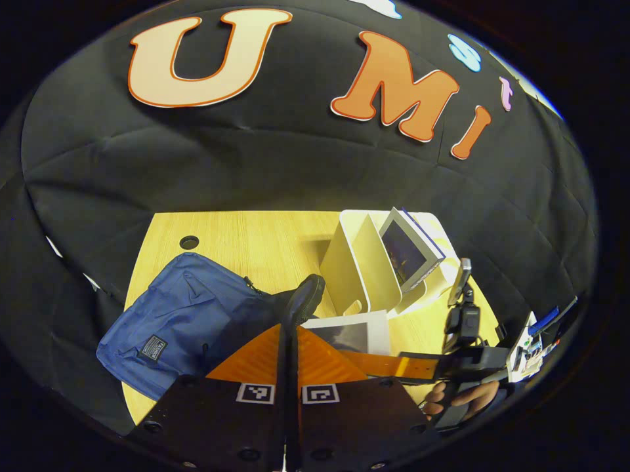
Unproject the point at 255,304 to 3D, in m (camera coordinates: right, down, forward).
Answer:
(-0.099, 0.134, 0.331)

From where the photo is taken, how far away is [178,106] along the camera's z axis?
284 millimetres

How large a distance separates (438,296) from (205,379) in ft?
2.033

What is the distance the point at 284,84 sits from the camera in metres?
0.324

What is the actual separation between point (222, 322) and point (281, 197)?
0.454 m

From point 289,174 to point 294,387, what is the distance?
56.6 cm

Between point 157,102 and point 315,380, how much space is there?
20.71 inches

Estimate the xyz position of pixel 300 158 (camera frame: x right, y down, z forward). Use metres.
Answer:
(-0.033, -0.232, 0.522)

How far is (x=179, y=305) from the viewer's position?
0.269 metres

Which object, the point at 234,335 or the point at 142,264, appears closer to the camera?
the point at 234,335

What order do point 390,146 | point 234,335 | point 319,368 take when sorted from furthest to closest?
point 390,146, point 234,335, point 319,368

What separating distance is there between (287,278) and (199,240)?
0.275 meters

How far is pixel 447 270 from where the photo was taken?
1.548 feet

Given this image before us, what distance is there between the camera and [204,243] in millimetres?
518

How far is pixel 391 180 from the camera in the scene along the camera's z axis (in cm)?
67.3

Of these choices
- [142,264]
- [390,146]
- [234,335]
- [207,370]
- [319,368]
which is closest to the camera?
[319,368]

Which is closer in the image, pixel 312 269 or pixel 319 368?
pixel 319 368

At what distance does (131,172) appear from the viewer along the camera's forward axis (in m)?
0.364

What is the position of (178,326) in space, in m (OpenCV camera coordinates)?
(-0.204, 0.159, 0.245)

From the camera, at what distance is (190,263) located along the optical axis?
322 mm

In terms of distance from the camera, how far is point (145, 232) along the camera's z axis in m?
0.532

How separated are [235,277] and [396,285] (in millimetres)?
318

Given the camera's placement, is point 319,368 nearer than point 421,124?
Yes
